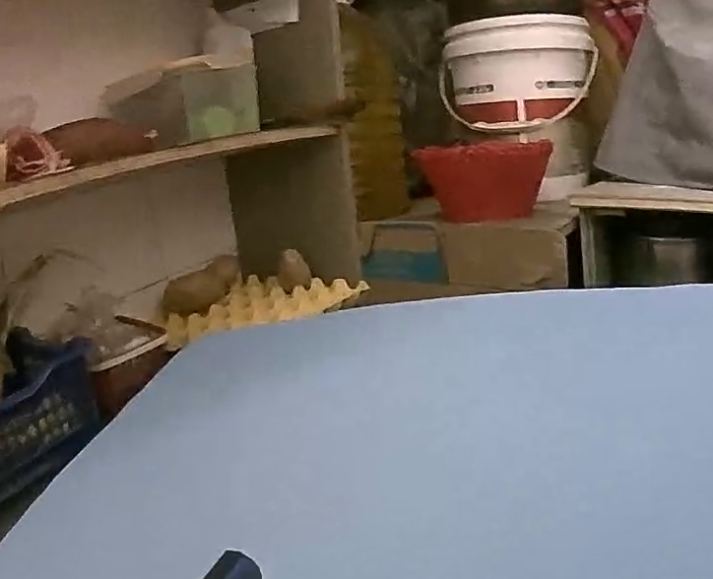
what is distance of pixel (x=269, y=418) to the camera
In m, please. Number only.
0.463
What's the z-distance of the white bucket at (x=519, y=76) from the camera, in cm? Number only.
107.5
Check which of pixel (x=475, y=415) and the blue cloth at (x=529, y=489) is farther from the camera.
pixel (x=475, y=415)
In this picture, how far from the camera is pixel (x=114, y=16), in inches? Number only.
34.0
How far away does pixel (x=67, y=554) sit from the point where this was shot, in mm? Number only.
327
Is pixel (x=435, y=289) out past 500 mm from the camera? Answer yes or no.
Yes
